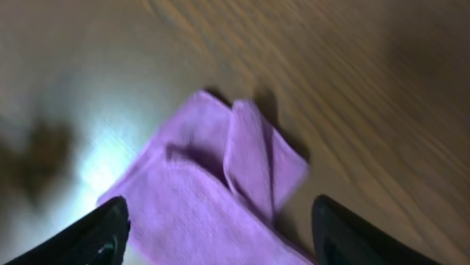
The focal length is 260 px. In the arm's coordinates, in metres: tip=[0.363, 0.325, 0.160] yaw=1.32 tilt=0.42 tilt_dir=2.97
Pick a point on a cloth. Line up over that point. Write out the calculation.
Cloth: at (214, 176)
Spot straight below the gripper: (222, 154)
Offset right in the image ≈ -0.009 m
Offset up in the image ≈ -0.022 m
Image right, in the arm's axes = (cos(yaw), sin(yaw)) = (cos(1.32), sin(1.32)) = (0.248, 0.969)
Image up, in the arm's axes = (-sin(yaw), cos(yaw)) = (-0.969, 0.248)
Move = offset right · image right + offset up · image up = -0.009 · (0.248, 0.969) + (-0.022) · (-0.969, 0.248) = (0.019, -0.014) m
Goal = tip + move = (0.363, 0.325) + (0.019, -0.014) = (0.382, 0.311) m
Distance to move = √(0.019² + (-0.014)²) = 0.024 m
Lined up before the move (within 0.02 m)? 0.024 ≥ 0.02, so no
